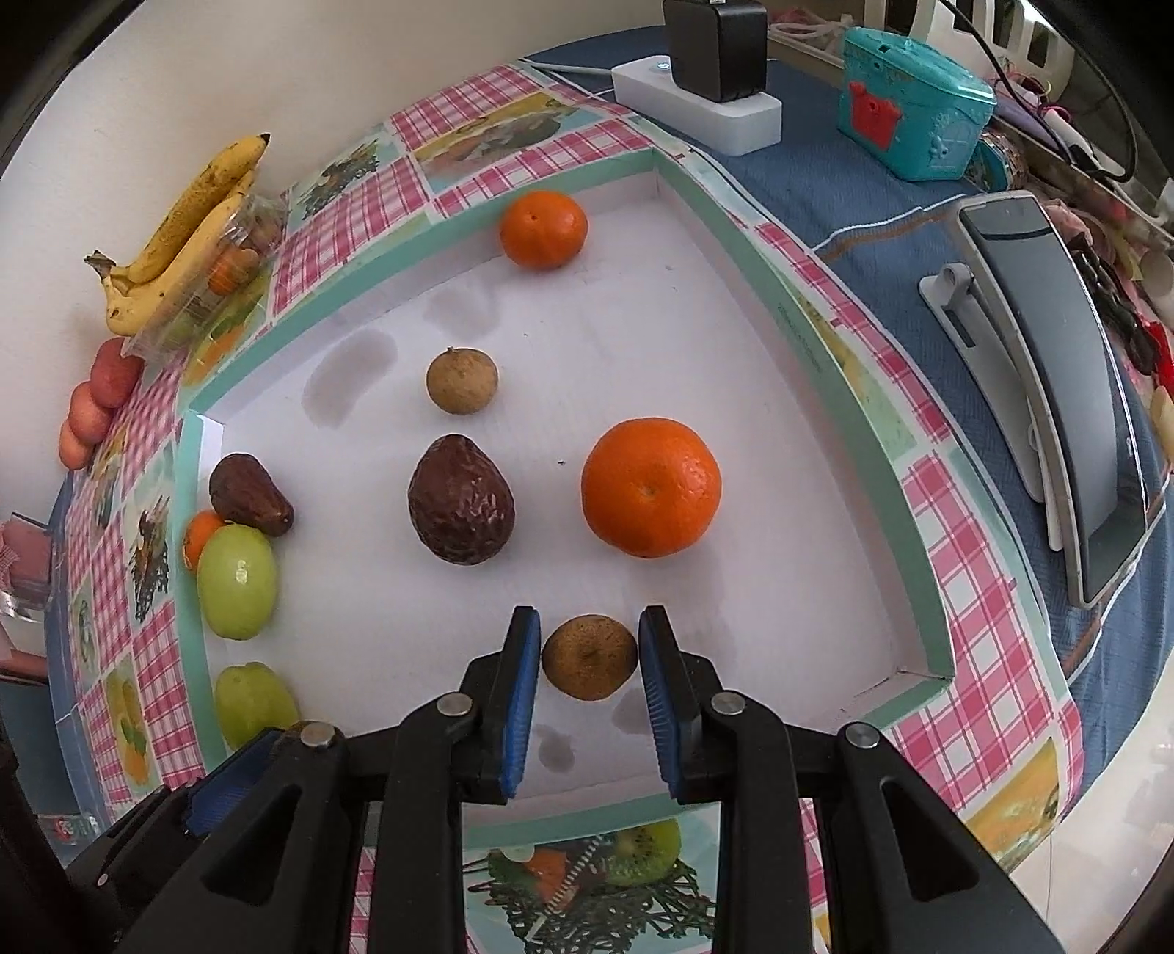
1. How far into the scene is the small round brown fruit located at (588, 657), counting from the camera?
Approx. 112 millimeters.
2. will need to grip the small round brown fruit located at (588, 657), how wide is it
Approx. 24 millimeters.
